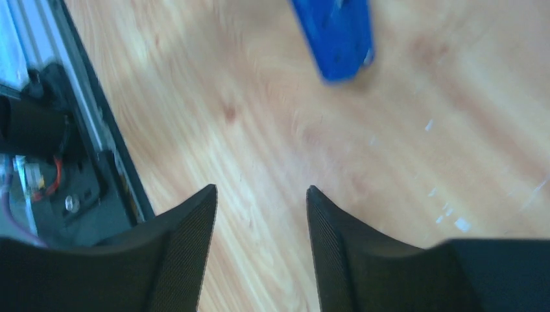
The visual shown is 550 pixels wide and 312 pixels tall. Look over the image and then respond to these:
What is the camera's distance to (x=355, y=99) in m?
0.221

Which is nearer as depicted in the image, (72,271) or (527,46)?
(72,271)

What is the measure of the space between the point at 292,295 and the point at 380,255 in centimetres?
18.0

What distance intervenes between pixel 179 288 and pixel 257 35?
230mm

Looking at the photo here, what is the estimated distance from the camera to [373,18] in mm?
226

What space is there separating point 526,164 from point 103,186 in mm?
357

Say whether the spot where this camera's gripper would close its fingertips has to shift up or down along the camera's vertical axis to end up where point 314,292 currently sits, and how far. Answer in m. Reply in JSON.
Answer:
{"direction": "down", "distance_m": 0.084}

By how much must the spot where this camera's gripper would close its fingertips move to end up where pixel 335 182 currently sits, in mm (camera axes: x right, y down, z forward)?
(55, 2, 67)

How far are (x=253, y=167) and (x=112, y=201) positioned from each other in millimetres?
159

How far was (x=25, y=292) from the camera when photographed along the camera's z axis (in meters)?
0.040

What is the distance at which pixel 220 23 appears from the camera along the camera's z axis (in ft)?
0.911

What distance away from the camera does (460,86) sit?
0.197 metres

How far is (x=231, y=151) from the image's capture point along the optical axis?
0.251 meters

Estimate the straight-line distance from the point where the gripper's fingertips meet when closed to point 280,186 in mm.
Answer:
83

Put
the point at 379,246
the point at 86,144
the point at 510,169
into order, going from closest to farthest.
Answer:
the point at 379,246, the point at 510,169, the point at 86,144

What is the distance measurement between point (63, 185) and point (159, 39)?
19.1 centimetres

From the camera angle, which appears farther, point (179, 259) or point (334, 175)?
point (334, 175)

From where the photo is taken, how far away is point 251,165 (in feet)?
0.795

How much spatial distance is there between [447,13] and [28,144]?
0.392 m

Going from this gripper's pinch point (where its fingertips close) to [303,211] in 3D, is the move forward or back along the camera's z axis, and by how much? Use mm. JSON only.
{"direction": "forward", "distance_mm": 72}

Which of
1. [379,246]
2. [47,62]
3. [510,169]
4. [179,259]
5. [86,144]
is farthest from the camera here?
[47,62]

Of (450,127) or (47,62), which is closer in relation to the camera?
(450,127)

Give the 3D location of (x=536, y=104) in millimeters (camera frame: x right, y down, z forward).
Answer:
(172, -32, 180)

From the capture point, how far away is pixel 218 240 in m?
0.241

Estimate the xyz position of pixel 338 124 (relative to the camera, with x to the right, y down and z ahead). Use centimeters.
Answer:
(5.3, -2.4, 22.2)

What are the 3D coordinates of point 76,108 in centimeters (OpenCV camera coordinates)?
(-22.7, -5.3, 32.0)

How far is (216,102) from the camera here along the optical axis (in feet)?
0.868
